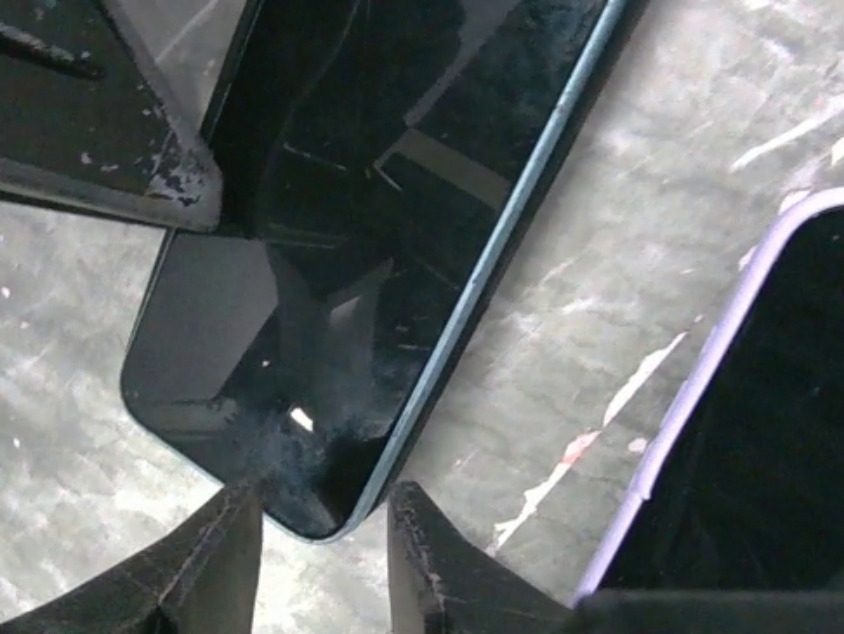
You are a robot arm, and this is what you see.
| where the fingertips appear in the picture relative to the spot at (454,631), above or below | above |
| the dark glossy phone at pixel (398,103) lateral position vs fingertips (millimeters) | right: 15 |
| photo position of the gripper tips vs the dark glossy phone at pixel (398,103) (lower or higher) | lower |
